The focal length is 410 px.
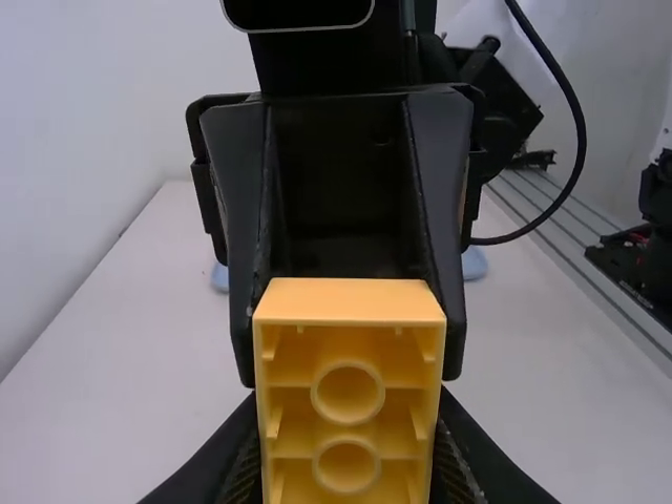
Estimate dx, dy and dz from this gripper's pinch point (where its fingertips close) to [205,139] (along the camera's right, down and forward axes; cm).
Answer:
(-3.8, -6.6, 1.5)

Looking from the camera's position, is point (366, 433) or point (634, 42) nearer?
point (366, 433)

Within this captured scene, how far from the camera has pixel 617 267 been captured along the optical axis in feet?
1.648

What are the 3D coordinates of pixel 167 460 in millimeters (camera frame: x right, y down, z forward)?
(-147, 169, 336)

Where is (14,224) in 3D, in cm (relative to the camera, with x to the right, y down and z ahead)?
(-38.5, -3.7, 47.2)

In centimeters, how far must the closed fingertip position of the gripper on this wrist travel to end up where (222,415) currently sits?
32.3

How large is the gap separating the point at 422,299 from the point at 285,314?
2.5cm

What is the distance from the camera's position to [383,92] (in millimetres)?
126

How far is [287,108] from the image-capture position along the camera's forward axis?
124mm

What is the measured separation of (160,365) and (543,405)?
38.4 cm

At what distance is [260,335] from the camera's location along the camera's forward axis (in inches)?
2.69

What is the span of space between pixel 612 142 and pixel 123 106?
1131 millimetres

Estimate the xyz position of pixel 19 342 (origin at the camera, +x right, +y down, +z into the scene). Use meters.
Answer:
(-0.376, 0.100, 0.468)

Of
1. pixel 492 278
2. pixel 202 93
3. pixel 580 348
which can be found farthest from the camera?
pixel 202 93

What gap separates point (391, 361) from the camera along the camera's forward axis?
0.241ft

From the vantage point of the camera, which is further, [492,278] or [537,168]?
[537,168]

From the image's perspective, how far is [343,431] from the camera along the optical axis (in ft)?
0.248

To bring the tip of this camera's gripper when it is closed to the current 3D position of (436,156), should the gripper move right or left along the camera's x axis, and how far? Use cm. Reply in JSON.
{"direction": "right", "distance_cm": 2.2}

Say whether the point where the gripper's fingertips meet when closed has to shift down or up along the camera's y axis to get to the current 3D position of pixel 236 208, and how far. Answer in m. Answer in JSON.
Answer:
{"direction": "up", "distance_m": 0.045}

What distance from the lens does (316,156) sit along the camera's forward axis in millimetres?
132

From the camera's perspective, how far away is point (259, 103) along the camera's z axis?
0.393 ft

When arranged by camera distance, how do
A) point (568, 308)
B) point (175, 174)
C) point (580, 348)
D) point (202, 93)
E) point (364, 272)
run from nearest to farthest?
point (364, 272) < point (580, 348) < point (568, 308) < point (202, 93) < point (175, 174)

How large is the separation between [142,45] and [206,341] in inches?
26.36

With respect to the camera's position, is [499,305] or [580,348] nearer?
[580,348]

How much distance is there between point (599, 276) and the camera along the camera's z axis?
1.713ft

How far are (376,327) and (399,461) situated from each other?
0.028 meters

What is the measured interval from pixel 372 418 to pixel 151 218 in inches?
29.94
